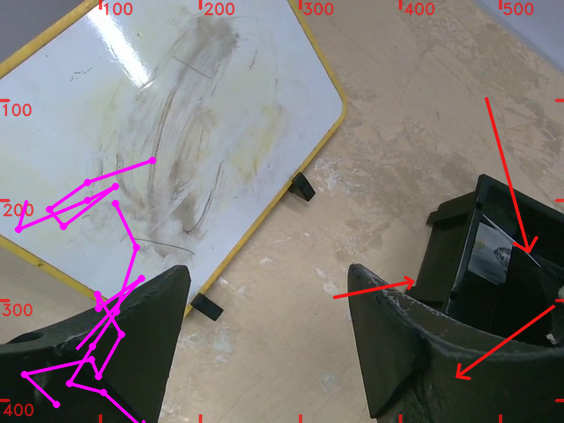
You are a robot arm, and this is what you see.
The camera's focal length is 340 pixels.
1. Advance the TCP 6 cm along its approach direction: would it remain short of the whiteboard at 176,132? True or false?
True.
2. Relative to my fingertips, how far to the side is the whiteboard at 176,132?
7.7 cm to the left.
